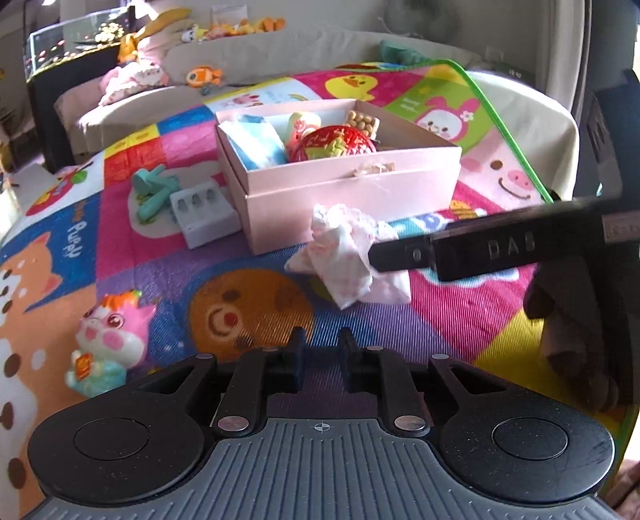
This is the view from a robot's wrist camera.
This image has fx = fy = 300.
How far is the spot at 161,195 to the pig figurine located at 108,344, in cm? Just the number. 18.3
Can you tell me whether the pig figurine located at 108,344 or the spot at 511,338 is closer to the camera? pig figurine located at 108,344
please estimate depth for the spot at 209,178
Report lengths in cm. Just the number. 31.4
